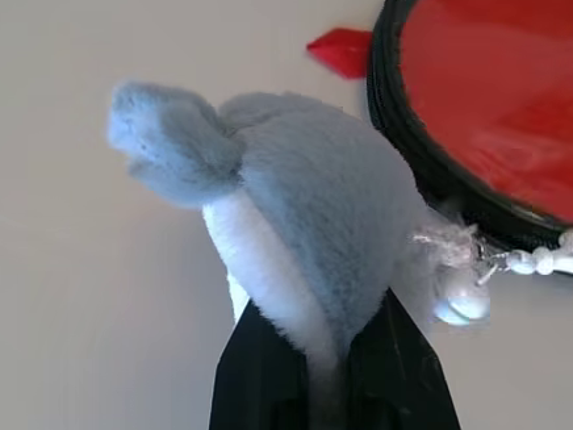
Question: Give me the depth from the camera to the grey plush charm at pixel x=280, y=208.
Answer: Looks like 9.2 centimetres.

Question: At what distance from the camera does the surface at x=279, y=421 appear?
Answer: 7.7 centimetres, roughly.

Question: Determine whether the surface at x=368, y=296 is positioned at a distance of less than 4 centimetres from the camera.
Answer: Nope.

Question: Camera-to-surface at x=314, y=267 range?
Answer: 9.2 centimetres, roughly.

